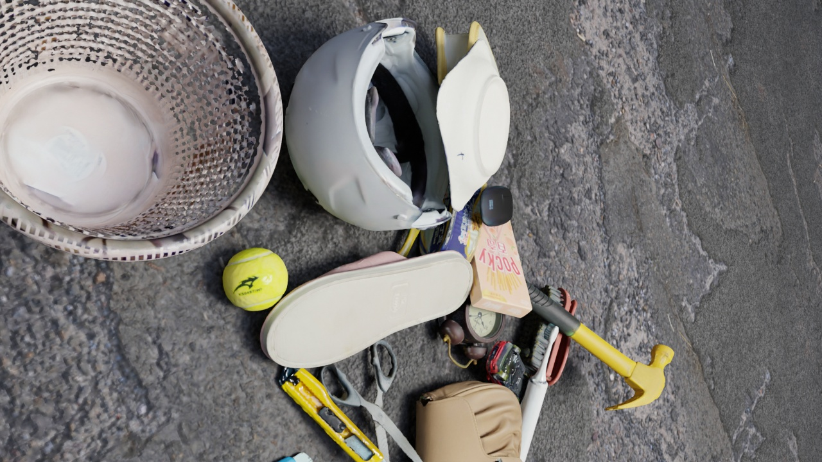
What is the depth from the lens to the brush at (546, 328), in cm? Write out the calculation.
Edges: (565, 289), (548, 385)
Actual size parallel to the image plane ≈ 14.5 cm
Apparent size = sqrt((565 - 548)^2 + (385 - 289)^2) = 97 px
Focal length ≈ 590 px
Depth = focal length * actual size / apparent size = 590 * 14.5 / 97 = 88.2 cm
